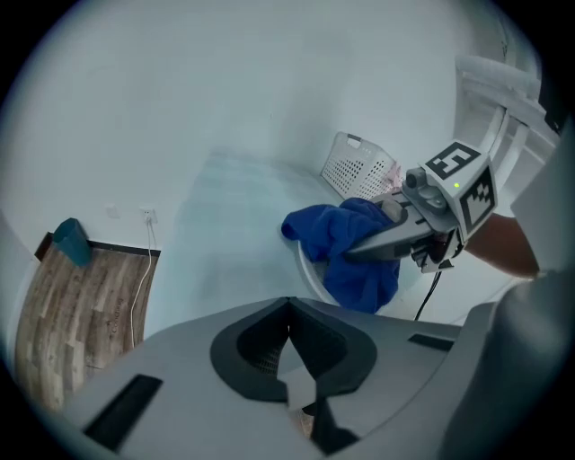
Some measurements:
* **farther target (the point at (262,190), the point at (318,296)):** The point at (262,190)
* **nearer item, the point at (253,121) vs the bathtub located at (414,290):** Not in frame
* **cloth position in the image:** (347,243)
